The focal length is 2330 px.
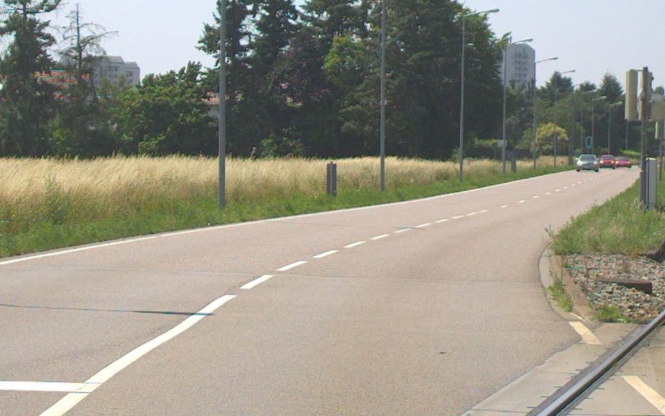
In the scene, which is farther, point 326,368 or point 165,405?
point 326,368

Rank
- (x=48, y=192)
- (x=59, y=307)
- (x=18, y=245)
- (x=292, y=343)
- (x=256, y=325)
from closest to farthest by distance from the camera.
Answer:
1. (x=292, y=343)
2. (x=256, y=325)
3. (x=59, y=307)
4. (x=18, y=245)
5. (x=48, y=192)

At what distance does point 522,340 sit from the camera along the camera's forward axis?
1914cm

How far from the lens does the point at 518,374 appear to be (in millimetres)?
16291

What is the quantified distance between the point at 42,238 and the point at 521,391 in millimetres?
19284

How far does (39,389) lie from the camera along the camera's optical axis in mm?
14528

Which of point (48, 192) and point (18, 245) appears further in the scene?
point (48, 192)

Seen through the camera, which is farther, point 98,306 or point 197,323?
point 98,306

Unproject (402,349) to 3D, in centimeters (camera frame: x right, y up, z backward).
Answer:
(54, -108, -1787)

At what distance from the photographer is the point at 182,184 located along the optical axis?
5206cm

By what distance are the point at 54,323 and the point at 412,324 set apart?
10.2 feet

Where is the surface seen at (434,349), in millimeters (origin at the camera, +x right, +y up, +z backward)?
(782, -1079, -17921)

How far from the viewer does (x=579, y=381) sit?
52.0ft

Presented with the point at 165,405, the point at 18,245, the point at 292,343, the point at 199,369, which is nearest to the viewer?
the point at 165,405

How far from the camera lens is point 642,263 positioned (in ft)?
106

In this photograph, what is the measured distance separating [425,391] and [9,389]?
8.72 feet

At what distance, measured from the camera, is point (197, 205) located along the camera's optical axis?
1841 inches

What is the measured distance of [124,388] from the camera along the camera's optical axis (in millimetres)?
14705

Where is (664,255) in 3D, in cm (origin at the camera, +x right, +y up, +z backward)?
(501, -71, -3524)

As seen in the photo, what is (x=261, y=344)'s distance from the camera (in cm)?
1820

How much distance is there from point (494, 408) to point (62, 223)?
2508cm

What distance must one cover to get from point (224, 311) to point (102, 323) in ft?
6.29

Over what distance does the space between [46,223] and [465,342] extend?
2029 centimetres
